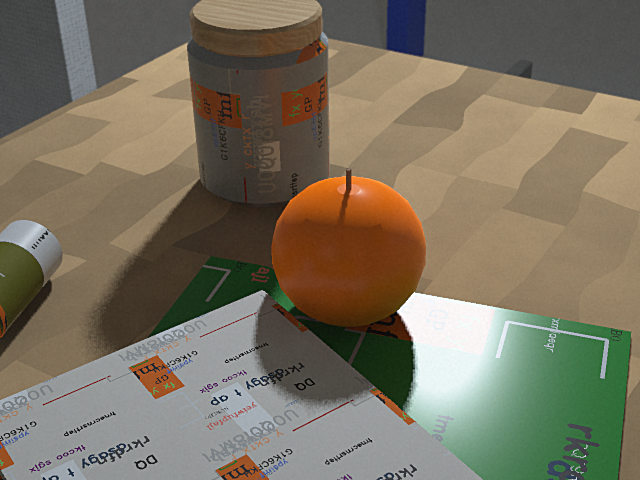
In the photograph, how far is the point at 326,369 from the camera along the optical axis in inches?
15.44

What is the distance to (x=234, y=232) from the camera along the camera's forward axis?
0.519 metres

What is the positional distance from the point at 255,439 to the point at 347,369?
0.177 ft

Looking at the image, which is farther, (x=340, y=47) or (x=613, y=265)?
(x=340, y=47)

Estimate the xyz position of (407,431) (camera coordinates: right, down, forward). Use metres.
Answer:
(0.034, 0.074, 0.361)

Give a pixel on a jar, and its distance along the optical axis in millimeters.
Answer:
(259, 98), 498 millimeters

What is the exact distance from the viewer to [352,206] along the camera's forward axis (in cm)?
40.9

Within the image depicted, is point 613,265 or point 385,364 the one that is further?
point 613,265

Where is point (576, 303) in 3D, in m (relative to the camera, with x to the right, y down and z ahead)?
(0.126, 0.031, 0.459)

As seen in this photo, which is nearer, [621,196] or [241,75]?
[241,75]

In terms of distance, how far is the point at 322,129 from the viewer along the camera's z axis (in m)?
0.533

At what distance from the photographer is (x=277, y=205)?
1.776ft

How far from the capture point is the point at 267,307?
0.429 metres

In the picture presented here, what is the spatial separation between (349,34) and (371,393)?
3.077 m

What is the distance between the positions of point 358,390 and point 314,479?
51 millimetres

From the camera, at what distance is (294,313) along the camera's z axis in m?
0.452

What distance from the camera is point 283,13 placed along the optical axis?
50.3 cm

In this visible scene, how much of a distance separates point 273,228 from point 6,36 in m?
1.729
